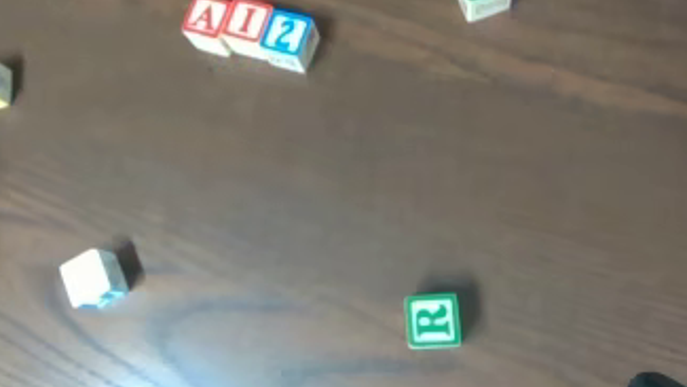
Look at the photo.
Can you tell me which is farther away, the spot at pixel (11, 134) or the spot at pixel (586, 197)?
A. the spot at pixel (586, 197)
B. the spot at pixel (11, 134)
=> B.
distance camera the spot at pixel (521, 385)
A. 269 mm
B. 1029 mm
C. 420 mm
D. 658 mm
=> C.
Estimate the camera's range to the spot at pixel (643, 195).
A. 433 mm
B. 648 mm
=> A.
Between the spot at pixel (290, 280) and the spot at pixel (504, 333), how far is it?
A. 265 mm
B. 137 mm
C. 71 mm
=> B.
Give me the range from the camera to the spot at pixel (356, 60).
A. 290 mm
B. 1337 mm
C. 803 mm
D. 482 mm
=> D.
